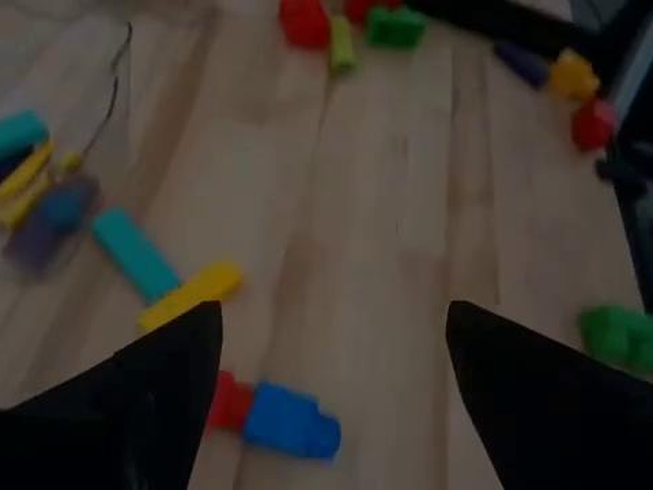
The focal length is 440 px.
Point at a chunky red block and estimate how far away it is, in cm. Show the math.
Pixel: (592, 128)
Edge pixels: (593, 100), (593, 149)
Span in the image = 149 - 100 = 49 px
Actual span ≈ 5.7 cm
Distance from the camera = focal length × actual span / span in the image = 440 × 5.7 / 49 = 51.2 cm
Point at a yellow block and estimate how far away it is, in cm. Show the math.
Pixel: (218, 279)
Edge pixels: (146, 330), (239, 266)
Span in the image = √((239 - 146)² + (330 - 266)²) = 113 px
Actual span ≈ 7.5 cm
Distance from the camera = focal length × actual span / span in the image = 440 × 7.5 / 113 = 29.2 cm
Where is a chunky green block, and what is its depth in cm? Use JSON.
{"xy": [396, 26], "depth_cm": 48.8}
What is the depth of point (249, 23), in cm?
47.2
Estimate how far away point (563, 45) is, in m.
0.570
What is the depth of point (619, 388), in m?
0.064
